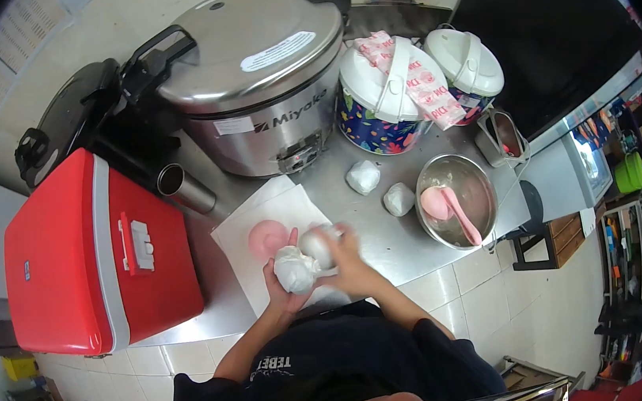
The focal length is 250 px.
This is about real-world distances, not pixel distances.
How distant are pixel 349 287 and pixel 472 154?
584 millimetres

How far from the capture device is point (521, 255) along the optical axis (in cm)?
117.9

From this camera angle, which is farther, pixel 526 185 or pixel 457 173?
pixel 526 185

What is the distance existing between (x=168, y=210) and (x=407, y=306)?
536 mm

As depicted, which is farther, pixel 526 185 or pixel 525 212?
pixel 526 185

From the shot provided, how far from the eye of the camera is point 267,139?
55.0 cm

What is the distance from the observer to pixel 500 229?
601mm

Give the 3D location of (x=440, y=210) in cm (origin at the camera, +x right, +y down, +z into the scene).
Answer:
(29.2, 2.1, 54.7)

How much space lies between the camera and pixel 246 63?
0.960ft

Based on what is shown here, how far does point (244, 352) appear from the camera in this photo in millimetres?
350

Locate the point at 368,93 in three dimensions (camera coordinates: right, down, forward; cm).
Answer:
(9.5, -21.3, 44.8)

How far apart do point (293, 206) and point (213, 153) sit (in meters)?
0.23

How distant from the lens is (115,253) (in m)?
0.26

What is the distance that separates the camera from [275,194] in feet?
1.97

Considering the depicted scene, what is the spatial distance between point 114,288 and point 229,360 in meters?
0.23

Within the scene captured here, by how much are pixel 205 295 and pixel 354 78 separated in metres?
0.62

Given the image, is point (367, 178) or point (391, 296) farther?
point (367, 178)

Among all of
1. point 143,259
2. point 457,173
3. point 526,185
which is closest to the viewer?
point 143,259

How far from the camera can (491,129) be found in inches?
22.32

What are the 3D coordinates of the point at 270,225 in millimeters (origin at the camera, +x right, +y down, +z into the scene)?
(-112, 56, 539)

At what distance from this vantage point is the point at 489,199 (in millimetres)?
519

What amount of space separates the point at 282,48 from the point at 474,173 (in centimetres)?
53.3

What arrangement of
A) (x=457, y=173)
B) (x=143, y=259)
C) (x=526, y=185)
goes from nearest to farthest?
(x=143, y=259)
(x=457, y=173)
(x=526, y=185)
